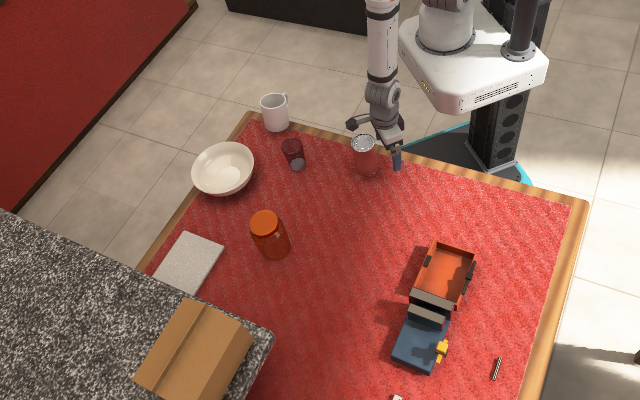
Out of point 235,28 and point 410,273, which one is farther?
point 235,28

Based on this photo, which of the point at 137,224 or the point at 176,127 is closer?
the point at 137,224

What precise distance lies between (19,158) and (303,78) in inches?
58.18

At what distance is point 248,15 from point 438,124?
1.480m

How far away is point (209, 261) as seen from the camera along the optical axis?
1339 mm

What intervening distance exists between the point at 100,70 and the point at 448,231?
7.379ft

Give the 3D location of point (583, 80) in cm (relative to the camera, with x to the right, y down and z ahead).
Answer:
(125.9, -57.1, 243.8)

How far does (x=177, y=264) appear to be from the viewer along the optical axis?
135.0 cm

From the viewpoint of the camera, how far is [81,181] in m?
2.632

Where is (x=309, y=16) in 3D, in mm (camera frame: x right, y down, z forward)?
(-61, -1058, 2941)

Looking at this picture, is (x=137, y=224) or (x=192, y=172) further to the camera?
(x=137, y=224)

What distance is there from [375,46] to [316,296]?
59.8 centimetres

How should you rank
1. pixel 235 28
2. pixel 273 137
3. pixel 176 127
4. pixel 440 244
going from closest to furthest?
pixel 440 244, pixel 273 137, pixel 176 127, pixel 235 28

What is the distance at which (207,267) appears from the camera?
1.329m

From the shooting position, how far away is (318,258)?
1302 millimetres

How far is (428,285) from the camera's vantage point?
1204mm

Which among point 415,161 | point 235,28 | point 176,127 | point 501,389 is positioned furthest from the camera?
point 235,28

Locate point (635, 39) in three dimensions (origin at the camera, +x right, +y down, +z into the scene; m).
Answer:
(1.562, -0.794, 2.526)

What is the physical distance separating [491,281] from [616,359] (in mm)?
894

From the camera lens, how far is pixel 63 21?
2.483m

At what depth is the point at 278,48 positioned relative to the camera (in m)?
2.953

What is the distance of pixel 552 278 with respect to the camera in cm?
117.7

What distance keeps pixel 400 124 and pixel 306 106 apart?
141.9 centimetres
